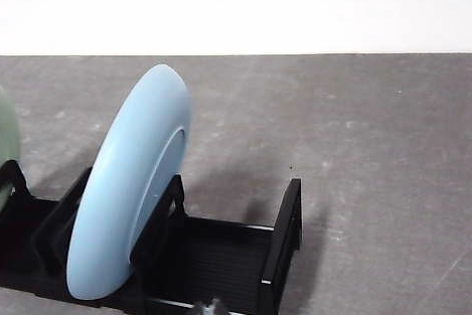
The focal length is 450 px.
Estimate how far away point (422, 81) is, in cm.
61.2
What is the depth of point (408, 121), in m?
0.552
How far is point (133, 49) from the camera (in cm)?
81.3
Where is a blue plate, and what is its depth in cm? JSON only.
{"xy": [141, 154], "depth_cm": 29.0}
